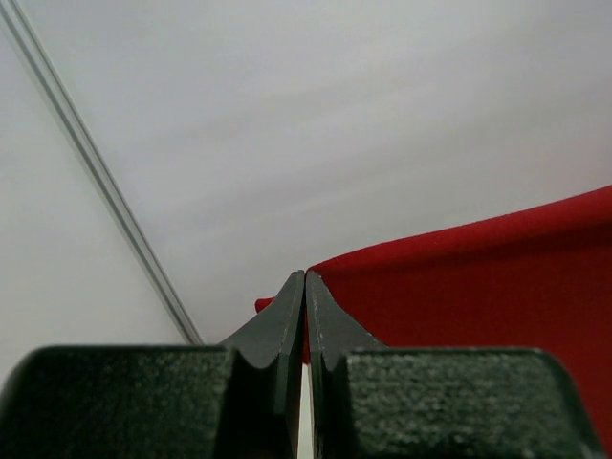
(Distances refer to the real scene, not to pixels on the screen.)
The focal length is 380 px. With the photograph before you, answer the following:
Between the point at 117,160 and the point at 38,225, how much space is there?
0.772 ft

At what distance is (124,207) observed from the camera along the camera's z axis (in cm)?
74.3

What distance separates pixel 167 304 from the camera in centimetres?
84.9

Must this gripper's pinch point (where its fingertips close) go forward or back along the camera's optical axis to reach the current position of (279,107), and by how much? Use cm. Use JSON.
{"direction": "forward", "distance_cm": 56.0}

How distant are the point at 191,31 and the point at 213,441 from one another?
72.8cm

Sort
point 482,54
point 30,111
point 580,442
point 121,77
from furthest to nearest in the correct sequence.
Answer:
point 482,54 → point 121,77 → point 30,111 → point 580,442

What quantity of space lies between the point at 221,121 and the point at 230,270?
1.085 ft

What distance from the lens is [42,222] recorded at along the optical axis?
20.53 inches

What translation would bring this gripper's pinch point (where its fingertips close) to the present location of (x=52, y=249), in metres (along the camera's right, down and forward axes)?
(-0.359, 0.002, 0.374)

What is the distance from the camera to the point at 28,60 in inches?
23.37

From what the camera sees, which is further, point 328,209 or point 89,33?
point 328,209

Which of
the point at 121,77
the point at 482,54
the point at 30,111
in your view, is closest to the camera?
the point at 30,111

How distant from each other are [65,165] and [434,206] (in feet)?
2.412

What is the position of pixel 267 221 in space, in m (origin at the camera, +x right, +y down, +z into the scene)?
(-0.089, -0.031, 0.816)

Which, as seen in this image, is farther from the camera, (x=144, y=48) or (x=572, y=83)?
(x=572, y=83)

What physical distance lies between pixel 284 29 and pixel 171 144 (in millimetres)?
295

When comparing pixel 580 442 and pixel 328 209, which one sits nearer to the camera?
pixel 580 442

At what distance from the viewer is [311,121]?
0.731 m

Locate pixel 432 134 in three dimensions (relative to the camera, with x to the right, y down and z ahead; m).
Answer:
(0.259, -0.211, 0.778)

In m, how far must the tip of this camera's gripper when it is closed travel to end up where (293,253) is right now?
0.714

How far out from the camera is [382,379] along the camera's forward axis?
3.2 cm

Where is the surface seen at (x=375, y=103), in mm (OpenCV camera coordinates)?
(132, -258, 733)

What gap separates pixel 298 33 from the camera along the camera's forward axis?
65.8 centimetres

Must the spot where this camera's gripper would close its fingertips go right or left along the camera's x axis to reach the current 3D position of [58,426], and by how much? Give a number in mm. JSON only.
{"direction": "left", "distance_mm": 19}

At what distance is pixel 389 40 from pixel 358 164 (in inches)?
9.36

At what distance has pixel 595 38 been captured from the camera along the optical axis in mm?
736

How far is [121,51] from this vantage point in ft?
2.064
